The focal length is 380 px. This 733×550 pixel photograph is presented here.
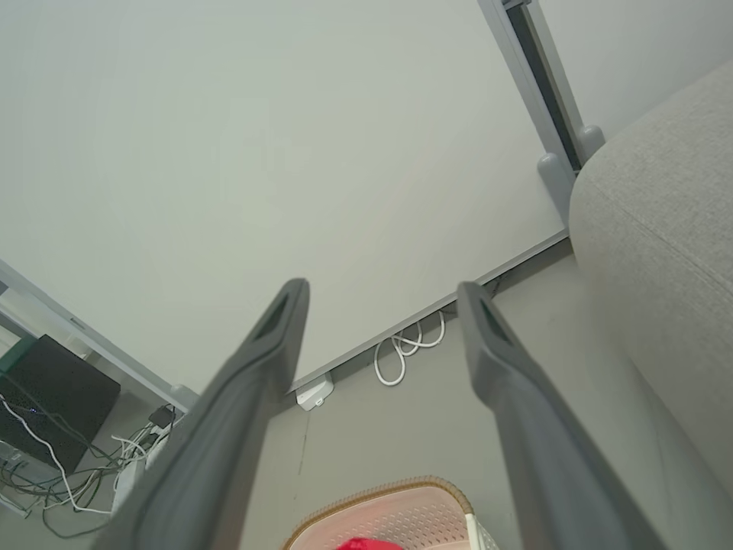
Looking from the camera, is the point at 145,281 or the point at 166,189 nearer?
the point at 166,189

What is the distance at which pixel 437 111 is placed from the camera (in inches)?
23.50

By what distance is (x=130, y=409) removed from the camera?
5.586 ft

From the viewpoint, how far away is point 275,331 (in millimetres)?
85

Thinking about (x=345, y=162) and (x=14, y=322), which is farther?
(x=14, y=322)

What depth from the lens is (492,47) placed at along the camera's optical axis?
1.803 ft

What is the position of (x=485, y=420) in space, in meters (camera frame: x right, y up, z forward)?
(0.201, -0.247, 0.622)

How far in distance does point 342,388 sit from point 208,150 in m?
0.603

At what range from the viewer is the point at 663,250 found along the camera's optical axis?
10.21 inches

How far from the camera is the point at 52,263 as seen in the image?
0.732 meters

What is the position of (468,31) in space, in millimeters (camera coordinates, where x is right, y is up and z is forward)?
(151, 363, 538)

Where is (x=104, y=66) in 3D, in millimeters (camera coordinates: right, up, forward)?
(-391, 310, 556)

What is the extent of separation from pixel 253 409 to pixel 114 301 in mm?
865

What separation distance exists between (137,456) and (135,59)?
4.026 ft

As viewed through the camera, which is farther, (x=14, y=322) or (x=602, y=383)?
(x=14, y=322)

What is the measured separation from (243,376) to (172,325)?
845 millimetres

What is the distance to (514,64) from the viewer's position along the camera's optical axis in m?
0.563

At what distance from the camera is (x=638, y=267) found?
0.286 meters

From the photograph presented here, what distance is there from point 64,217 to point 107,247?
84 millimetres

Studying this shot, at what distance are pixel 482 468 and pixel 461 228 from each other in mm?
416

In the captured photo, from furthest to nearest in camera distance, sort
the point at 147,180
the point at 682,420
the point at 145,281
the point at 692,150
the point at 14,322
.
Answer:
the point at 14,322 → the point at 145,281 → the point at 147,180 → the point at 682,420 → the point at 692,150

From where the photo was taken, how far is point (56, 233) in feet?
2.290

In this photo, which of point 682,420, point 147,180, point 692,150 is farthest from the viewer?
point 147,180
